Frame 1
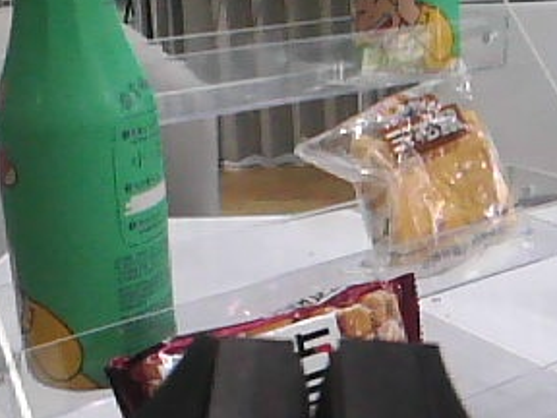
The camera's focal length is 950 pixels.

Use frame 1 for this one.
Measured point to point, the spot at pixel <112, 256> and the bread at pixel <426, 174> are 18 centimeters apart.
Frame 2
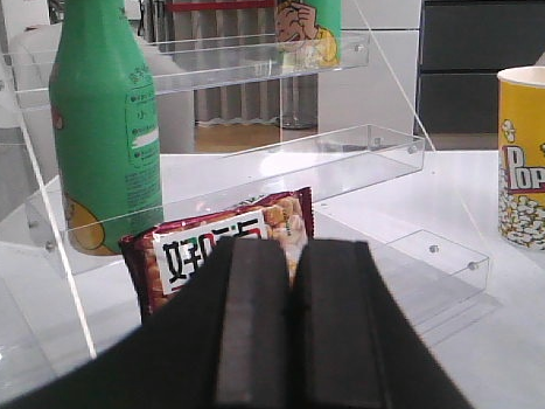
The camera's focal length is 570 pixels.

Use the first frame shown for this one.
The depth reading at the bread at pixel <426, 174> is 49 centimeters.
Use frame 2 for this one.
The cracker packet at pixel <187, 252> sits 37 centimeters from the camera.
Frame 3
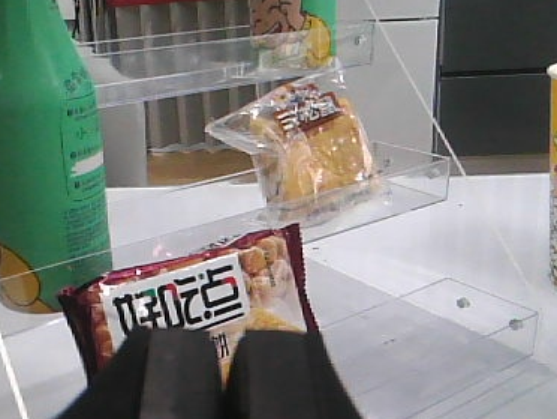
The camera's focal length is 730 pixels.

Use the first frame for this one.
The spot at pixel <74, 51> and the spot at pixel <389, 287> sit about 17 centimeters from each other.
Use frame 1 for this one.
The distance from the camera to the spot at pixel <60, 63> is 37 centimeters.
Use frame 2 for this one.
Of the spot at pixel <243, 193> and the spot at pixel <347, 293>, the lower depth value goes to the spot at pixel <347, 293>.
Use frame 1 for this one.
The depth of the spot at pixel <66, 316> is 39 centimeters.
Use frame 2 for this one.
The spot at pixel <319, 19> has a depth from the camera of 53 centimeters.
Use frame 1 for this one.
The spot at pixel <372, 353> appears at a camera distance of 11 centimeters.
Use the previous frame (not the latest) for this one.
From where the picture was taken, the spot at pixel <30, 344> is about 48 centimeters away.
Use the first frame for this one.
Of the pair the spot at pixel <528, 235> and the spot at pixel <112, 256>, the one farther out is the spot at pixel <528, 235>.
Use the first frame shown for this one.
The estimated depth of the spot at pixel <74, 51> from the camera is 37 centimeters.
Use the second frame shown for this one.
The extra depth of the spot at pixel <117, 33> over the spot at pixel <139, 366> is 28 centimeters.
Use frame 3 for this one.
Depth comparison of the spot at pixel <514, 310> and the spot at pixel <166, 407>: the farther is the spot at pixel <514, 310>.
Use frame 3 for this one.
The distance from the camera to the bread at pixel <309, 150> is 49 centimeters.
